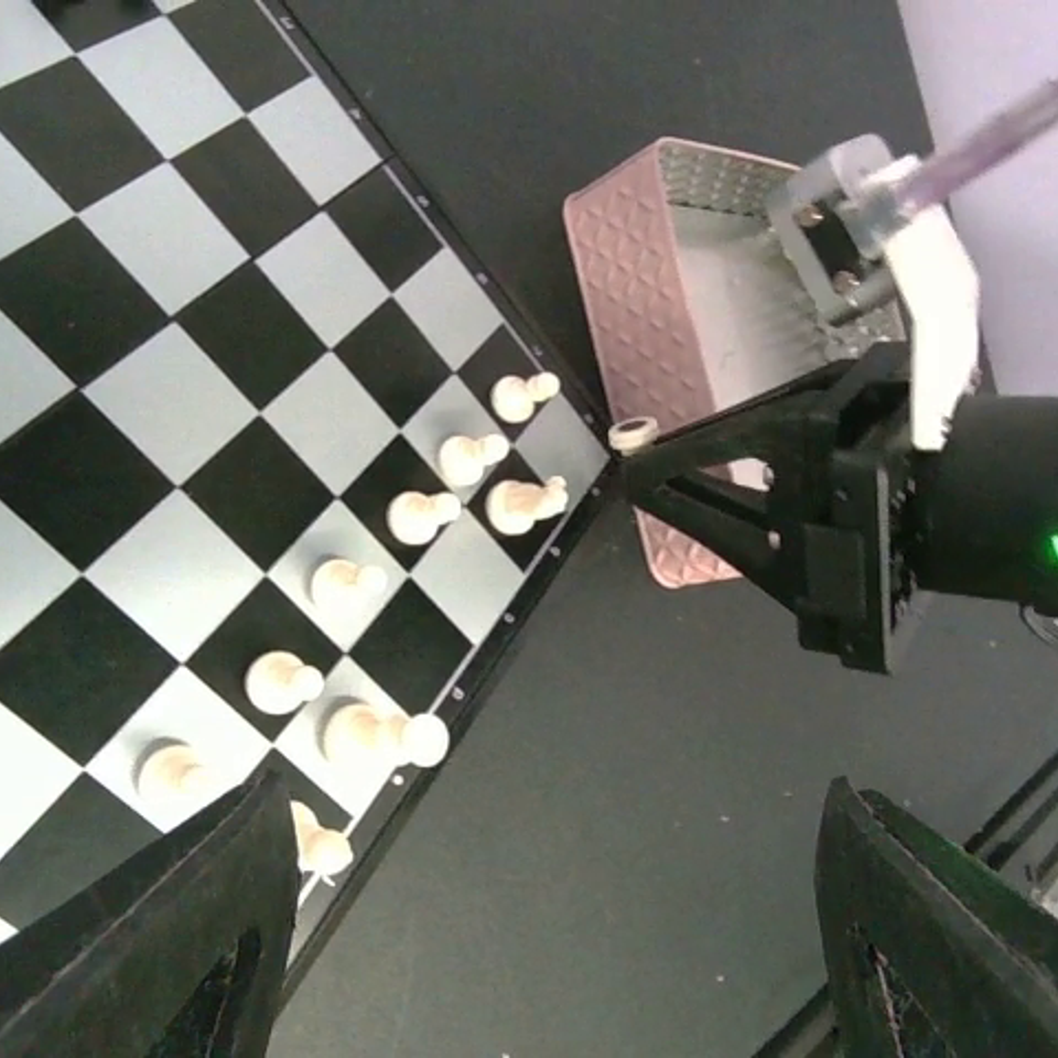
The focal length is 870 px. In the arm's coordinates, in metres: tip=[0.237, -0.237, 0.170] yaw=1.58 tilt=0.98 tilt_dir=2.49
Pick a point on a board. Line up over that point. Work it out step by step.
Board: pixel (166, 320)
Spot straight below the gripper: (144, 796)
Offset right in the image ≈ -0.011 m, ignoring height (the point only appears right of the landing spot because of the viewpoint)
Offset up in the image ≈ 0.118 m
Image right, in the arm's axes = (cos(yaw), sin(yaw)) = (cos(1.58), sin(1.58)) = (-0.009, 1.000)
Image up, in the arm's axes = (-sin(yaw), cos(yaw)) = (-1.000, -0.009)
Move = offset right × image right + offset up × image up = -0.011 × (-0.009, 1.000) + 0.118 × (-1.000, -0.009) = (-0.118, -0.012) m
Target = tip + move = (0.237, -0.237) + (-0.118, -0.012) = (0.119, -0.249) m
Length of the move = √((-0.118)² + (-0.012)²) = 0.119 m
Already lined up (within 0.02 m)? 0.119 ≥ 0.02, so no
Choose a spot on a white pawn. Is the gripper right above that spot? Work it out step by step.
White pawn: pixel (514, 395)
Spot straight below the gripper: (144, 796)
Offset right in the image ≈ 0.098 m
Offset up in the image ≈ 0.129 m
Image right, in the arm's axes = (cos(yaw), sin(yaw)) = (cos(1.58), sin(1.58)) = (-0.009, 1.000)
Image up, in the arm's axes = (-sin(yaw), cos(yaw)) = (-1.000, -0.009)
Move = offset right × image right + offset up × image up = 0.098 × (-0.009, 1.000) + 0.129 × (-1.000, -0.009) = (-0.130, 0.097) m
Target = tip + move = (0.237, -0.237) + (-0.130, 0.097) = (0.107, -0.140) m
Length of the move = √((-0.130)² + 0.097²) = 0.162 m
Lined up (within 0.02 m)? 0.162 ≥ 0.02, so no
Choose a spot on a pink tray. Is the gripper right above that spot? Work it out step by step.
Pink tray: pixel (724, 329)
Spot straight below the gripper: (144, 796)
Offset right in the image ≈ 0.237 m
Offset up in the image ≈ 0.212 m
Image right, in the arm's axes = (cos(yaw), sin(yaw)) = (cos(1.58), sin(1.58)) = (-0.009, 1.000)
Image up, in the arm's axes = (-sin(yaw), cos(yaw)) = (-1.000, -0.009)
Move = offset right × image right + offset up × image up = 0.237 × (-0.009, 1.000) + 0.212 × (-1.000, -0.009) = (-0.214, 0.235) m
Target = tip + move = (0.237, -0.237) + (-0.214, 0.235) = (0.023, -0.002) m
Length of the move = √((-0.214)² + 0.235²) = 0.318 m
Lined up (within 0.02 m)? 0.318 ≥ 0.02, so no
